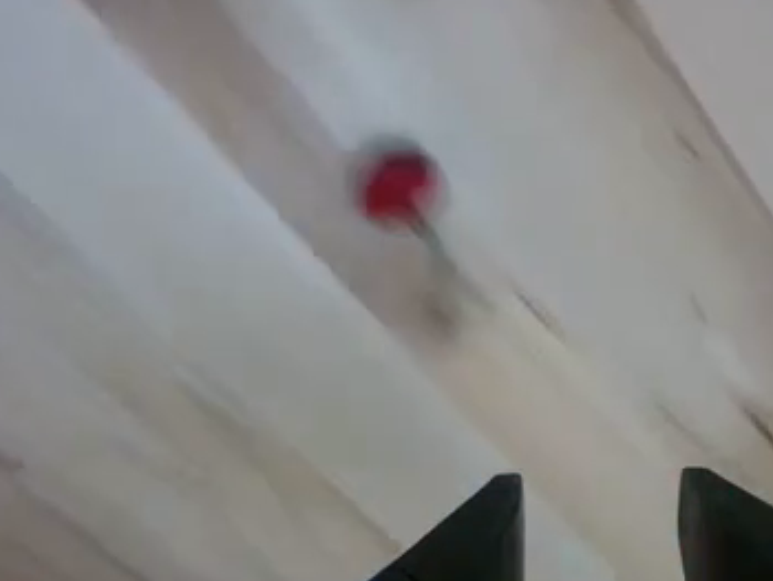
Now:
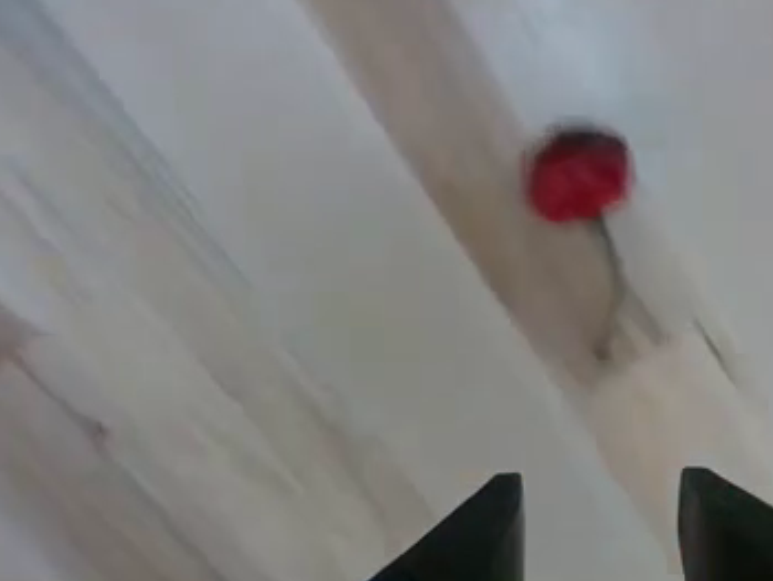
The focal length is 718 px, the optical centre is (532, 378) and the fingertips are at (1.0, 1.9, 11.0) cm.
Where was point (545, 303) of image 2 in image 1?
[389, 286]
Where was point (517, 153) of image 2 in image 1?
[345, 172]
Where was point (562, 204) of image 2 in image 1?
[389, 205]
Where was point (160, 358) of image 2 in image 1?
[61, 388]
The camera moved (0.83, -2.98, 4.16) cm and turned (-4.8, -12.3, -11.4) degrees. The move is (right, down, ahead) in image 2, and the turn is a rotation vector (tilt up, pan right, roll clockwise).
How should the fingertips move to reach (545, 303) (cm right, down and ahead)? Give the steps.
Same point in image 1: (389, 286)
Lens distortion: small
With the camera's turn undone = (389, 286) rotated by (4.8, 12.3, 11.4) degrees = (570, 215)
Shift in y = 215 - 303 = -88 px
Pixels from centre = 215 - 378 = -163 px
Depth = (focal length · move down - pixels from centre · move ahead) / shift = (718 · (-2.98) - (-163) · 4.16) / (-88) = (-2139.64 - (-678.08)) / (-88) = -1461.56 / (-88) = 16.6 cm
Right of the camera = (x - centre x) · depth / focal length = (545 - 532) · 16.6 / 718 = 0.3 cm
Down from the camera = (y - centre y) · depth / focal length = (303 - 378) · 16.6 / 718 = -1.7 cm
Offset = (right, down, depth) - fingertips = (0.3, -1.7, 16.6) - (1.0, 1.9, 11.0) = (-0.7, -3.6, 5.6) cm
If I closed now, would that point be between the fingertips? no
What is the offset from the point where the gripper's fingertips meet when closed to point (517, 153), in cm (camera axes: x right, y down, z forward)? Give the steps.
Same point in image 1: (345, 172)
Lens distortion: small
With the camera's turn undone = (345, 172) rotated by (4.8, 12.3, 11.4) degrees = (549, 94)
Shift in y = 94 - 153 = -59 px
Pixels from centre = 94 - 378 = -284 px
Depth = (focal length · move down - pixels from centre · move ahead) / shift = (718 · (-2.98) - (-284) · 4.16) / (-59) = (-2139.64 - (-1181.44)) / (-59) = -958.2 / (-59) = 16.2 cm
Right of the camera = (x - centre x) · depth / focal length = (517 - 532) · 16.2 / 718 = -0.3 cm
Down from the camera = (y - centre y) · depth / focal length = (153 - 378) · 16.2 / 718 = -5.1 cm
Offset = (right, down, depth) - fingertips = (-0.3, -5.1, 16.2) - (1.0, 1.9, 11.0) = (-1.3, -7.0, 5.2) cm
If I closed now, would that point be between the fingertips? no
